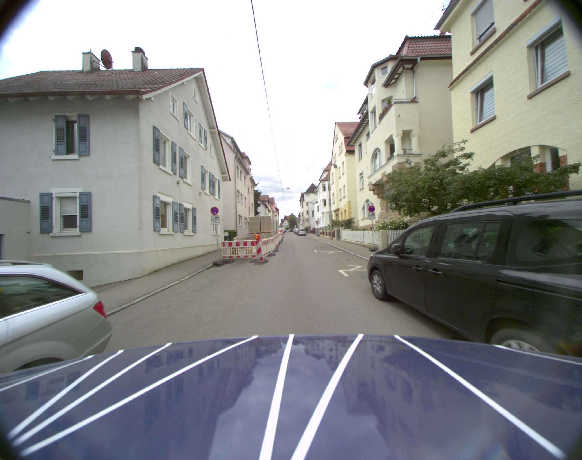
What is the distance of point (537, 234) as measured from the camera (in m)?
1.81

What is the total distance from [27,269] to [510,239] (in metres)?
13.3

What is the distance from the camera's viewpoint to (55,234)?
7786 mm

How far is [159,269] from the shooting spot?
8688mm

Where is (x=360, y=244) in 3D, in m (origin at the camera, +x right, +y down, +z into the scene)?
(5.56, 1.03, 16.59)

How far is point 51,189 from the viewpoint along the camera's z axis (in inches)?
304

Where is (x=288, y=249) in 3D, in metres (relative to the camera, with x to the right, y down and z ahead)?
(-0.31, 1.42, 17.07)

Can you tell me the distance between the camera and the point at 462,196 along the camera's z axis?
5849 mm

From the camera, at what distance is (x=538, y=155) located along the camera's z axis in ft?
20.4

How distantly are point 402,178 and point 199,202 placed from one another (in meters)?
11.8

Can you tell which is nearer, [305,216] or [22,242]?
[22,242]

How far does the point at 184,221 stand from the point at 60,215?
190 inches

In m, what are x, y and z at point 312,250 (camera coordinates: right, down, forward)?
(1.58, 1.40, 15.89)

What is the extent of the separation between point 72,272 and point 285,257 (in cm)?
916

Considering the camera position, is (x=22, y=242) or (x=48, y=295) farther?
(x=22, y=242)

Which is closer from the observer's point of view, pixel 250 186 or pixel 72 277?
pixel 72 277

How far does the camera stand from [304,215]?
79.0 m

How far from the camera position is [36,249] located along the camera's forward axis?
303 inches

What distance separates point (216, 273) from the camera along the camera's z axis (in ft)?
28.9

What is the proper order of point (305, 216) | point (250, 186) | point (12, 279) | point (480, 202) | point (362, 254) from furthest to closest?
point (305, 216) > point (250, 186) > point (362, 254) > point (12, 279) > point (480, 202)

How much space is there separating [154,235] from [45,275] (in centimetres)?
380

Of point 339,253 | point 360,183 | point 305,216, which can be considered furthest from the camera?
point 305,216

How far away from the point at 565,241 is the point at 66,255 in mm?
12275
